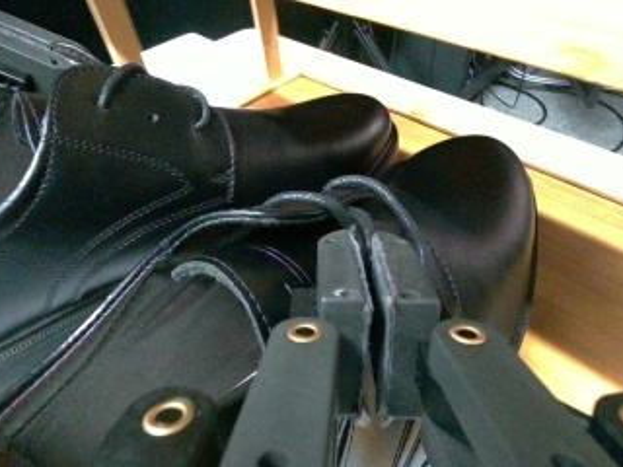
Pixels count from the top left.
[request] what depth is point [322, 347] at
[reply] Somewhere near 66 mm.
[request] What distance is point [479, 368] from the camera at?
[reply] About 61 mm from the camera.
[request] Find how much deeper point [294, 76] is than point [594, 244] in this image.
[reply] By about 185 mm.
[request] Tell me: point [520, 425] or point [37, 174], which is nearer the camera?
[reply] Point [520, 425] is closest.
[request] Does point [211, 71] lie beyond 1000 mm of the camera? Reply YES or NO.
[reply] NO.
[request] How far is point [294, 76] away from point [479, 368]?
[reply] Close to 434 mm.
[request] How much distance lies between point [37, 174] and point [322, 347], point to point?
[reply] It comes to 107 mm.
